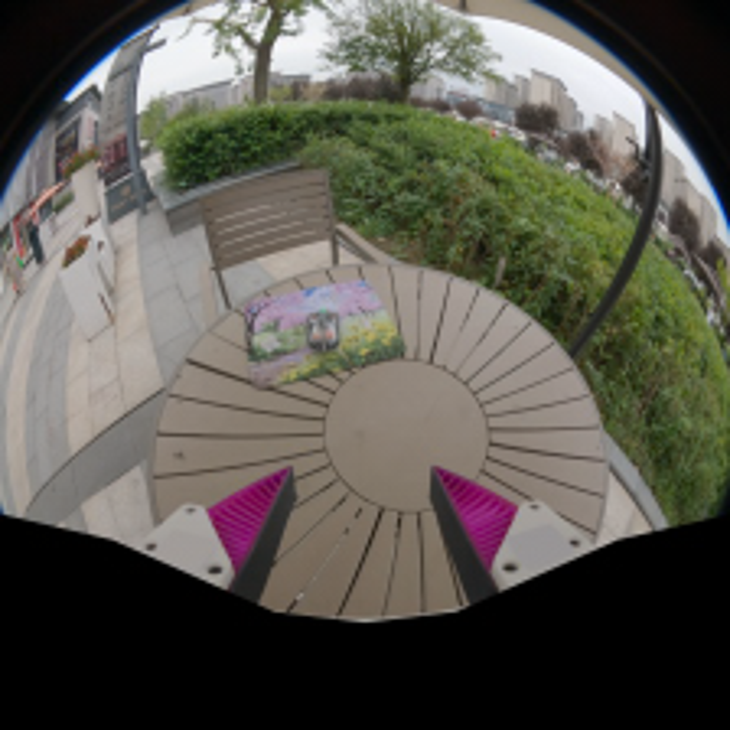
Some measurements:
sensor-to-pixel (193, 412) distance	15.6 inches.
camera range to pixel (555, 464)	15.1 inches.
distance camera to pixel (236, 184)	91.0 inches.
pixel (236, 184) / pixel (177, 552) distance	127.7 inches.
